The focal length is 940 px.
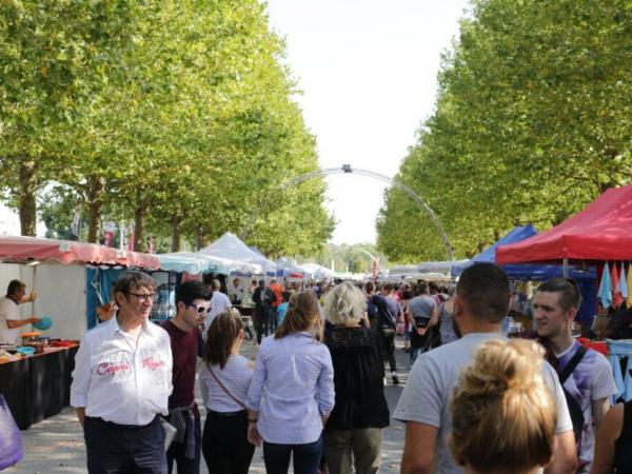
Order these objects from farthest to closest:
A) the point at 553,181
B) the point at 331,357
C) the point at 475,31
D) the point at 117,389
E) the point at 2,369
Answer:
the point at 475,31, the point at 553,181, the point at 2,369, the point at 331,357, the point at 117,389

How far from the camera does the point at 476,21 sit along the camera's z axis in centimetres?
3617

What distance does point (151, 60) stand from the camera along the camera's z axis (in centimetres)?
2054

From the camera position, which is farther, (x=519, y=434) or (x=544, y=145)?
(x=544, y=145)

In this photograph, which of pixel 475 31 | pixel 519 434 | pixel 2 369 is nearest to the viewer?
pixel 519 434

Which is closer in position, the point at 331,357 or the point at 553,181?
the point at 331,357

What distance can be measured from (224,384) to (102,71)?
7740 millimetres

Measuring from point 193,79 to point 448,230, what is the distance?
36.1 m

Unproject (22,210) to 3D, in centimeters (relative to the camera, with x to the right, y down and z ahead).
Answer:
(-802, -73, 2577)

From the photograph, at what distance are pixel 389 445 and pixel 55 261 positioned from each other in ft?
21.9

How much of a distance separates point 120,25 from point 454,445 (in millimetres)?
10837

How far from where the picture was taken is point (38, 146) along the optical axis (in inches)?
841

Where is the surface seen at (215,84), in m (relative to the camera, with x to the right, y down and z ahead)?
(-2.22, -3.36, 20.80)

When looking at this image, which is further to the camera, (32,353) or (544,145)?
(544,145)

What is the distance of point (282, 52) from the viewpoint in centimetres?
4719

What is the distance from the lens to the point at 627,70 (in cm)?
1767

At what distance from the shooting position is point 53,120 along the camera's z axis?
13110mm

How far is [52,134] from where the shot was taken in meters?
19.3

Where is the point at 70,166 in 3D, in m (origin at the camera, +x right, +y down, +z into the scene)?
(-6.87, -1.96, 26.34)

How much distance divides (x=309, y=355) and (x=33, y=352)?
24.8ft

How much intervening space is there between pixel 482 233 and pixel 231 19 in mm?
33594

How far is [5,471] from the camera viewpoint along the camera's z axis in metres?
9.04

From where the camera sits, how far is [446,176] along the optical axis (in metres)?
35.6
